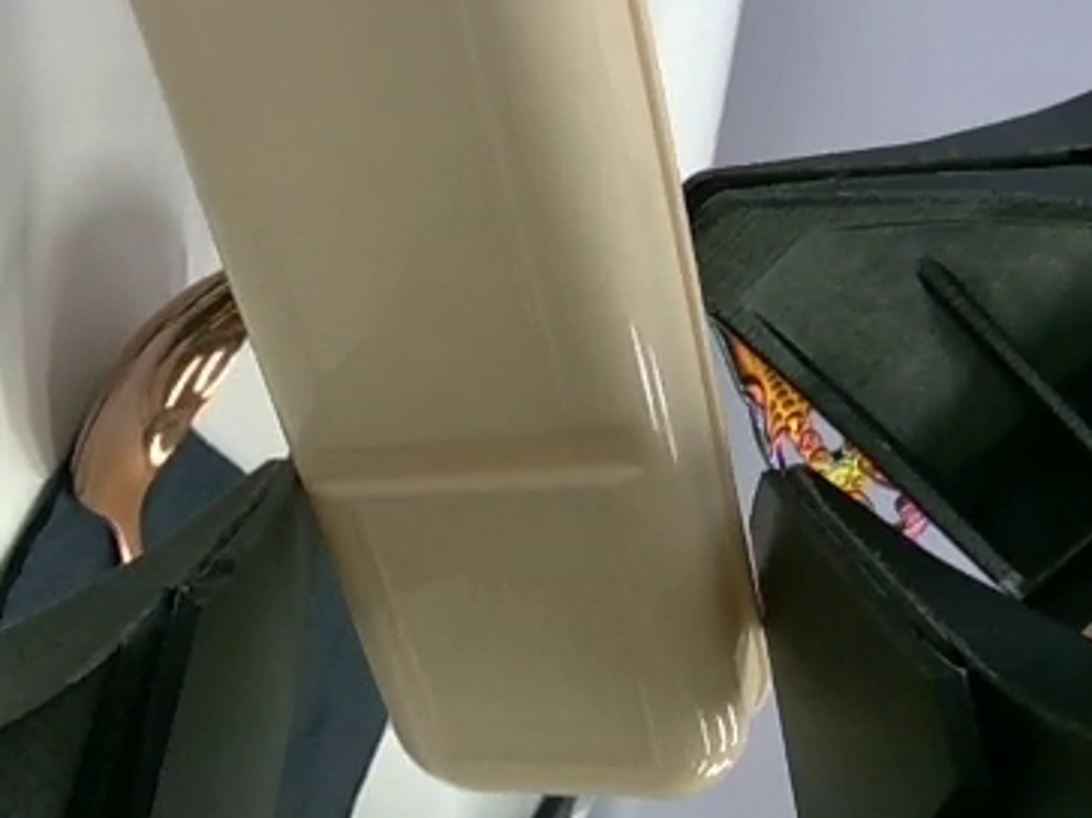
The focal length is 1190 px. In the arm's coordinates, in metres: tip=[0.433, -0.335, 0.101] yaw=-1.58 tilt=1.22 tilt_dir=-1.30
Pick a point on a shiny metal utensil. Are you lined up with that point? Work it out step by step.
Shiny metal utensil: pixel (178, 356)
Going straight down, the gripper lands at: (6, 350)
Gap right in the image ≈ 0.014 m
Gap up in the image ≈ -0.006 m
Image right, in the arm's axes = (cos(yaw), sin(yaw)) = (cos(-1.58), sin(-1.58)) = (-0.009, -1.000)
Image up, in the arm's axes = (-sin(yaw), cos(yaw)) = (1.000, -0.009)
Move = gap right × image right + gap up × image up = 0.014 × (-0.009, -1.000) + (-0.006) × (1.000, -0.009) = (-0.006, -0.014) m
New position = tip + move = (0.433, -0.335) + (-0.006, -0.014) = (0.427, -0.349) m
Distance to move = √((-0.006)² + (-0.014)²) = 0.015 m
Lined up (within 0.02 m)? 0.015 < 0.02, so yes
